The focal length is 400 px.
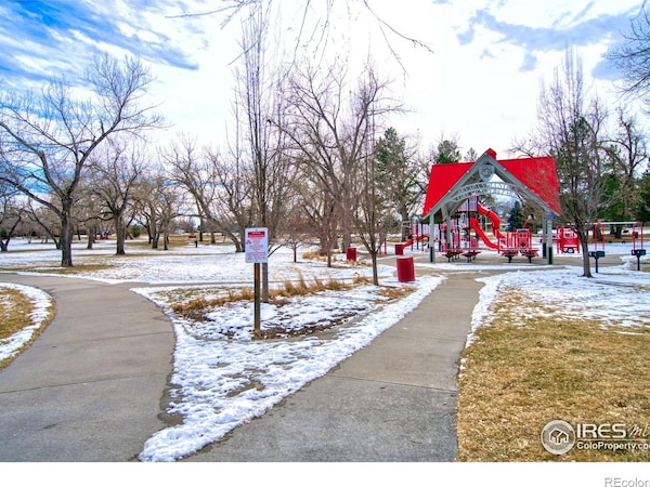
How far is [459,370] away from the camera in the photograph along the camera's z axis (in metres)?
4.78

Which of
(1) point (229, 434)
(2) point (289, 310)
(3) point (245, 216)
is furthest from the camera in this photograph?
(3) point (245, 216)

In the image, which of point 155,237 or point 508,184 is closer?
point 508,184

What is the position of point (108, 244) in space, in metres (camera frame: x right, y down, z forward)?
(-34.89, 0.09, 65.44)

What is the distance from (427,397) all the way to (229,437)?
194 cm

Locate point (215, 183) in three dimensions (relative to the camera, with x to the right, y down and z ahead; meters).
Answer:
(-9.98, -5.46, 36.74)

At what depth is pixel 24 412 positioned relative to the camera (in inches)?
150

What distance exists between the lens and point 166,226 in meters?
48.5

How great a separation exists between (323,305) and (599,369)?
573 cm

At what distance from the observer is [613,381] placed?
13.8 feet

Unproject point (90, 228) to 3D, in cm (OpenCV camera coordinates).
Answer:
(-3065, -191, 5298)

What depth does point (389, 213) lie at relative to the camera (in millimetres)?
14324

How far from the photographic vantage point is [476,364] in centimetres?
497

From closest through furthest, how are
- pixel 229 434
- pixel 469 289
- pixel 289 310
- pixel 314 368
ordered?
pixel 229 434, pixel 314 368, pixel 289 310, pixel 469 289

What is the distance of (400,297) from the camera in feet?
35.5

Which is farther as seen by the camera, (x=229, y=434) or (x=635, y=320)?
(x=635, y=320)

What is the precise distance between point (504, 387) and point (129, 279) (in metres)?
15.5

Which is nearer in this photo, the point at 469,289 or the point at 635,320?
the point at 635,320

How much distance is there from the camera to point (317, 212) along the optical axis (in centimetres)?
3155

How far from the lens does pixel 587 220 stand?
14644 millimetres

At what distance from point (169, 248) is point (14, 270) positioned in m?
30.3

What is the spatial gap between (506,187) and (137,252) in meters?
34.4

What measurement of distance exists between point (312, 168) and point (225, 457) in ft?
71.7
